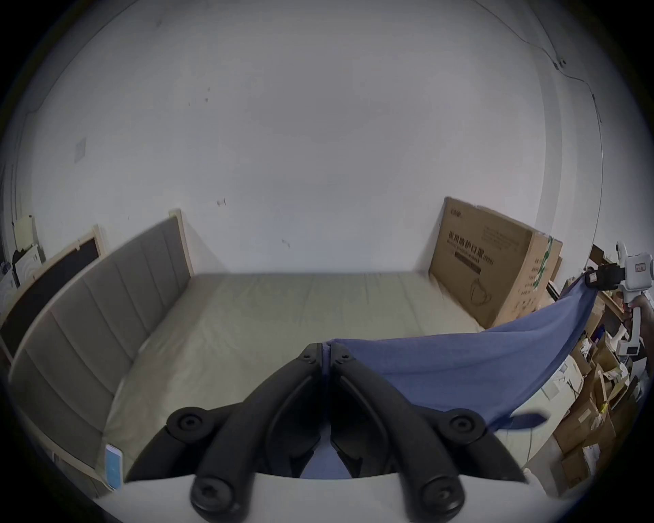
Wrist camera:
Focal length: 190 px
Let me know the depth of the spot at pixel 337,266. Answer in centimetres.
110.3 centimetres

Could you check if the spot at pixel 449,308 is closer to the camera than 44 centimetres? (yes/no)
No

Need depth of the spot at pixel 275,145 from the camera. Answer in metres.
0.778 metres

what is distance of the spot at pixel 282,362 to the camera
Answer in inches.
21.5 inches

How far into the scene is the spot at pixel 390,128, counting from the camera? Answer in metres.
0.794 metres

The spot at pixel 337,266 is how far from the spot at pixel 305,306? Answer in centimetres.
36.9 centimetres

